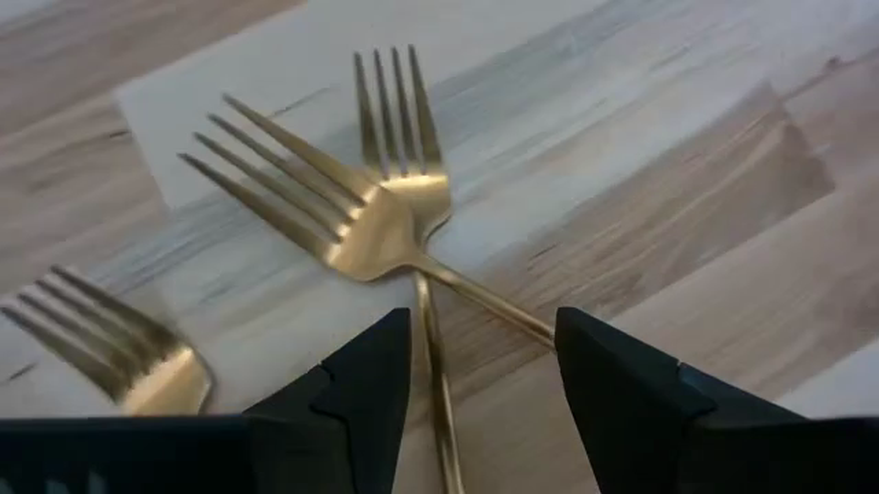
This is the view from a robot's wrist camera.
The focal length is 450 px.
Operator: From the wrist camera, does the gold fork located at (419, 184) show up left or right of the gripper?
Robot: Left, I think.
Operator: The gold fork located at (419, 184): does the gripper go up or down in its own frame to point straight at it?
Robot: It's up in the gripper's frame.
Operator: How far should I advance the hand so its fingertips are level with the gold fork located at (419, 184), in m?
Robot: Roughly 0.037 meters.
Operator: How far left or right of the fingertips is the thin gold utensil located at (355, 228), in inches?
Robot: 1.4 inches left, roughly.
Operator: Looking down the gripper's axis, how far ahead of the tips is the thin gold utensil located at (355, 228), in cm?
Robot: About 2.9 centimeters along the axis.
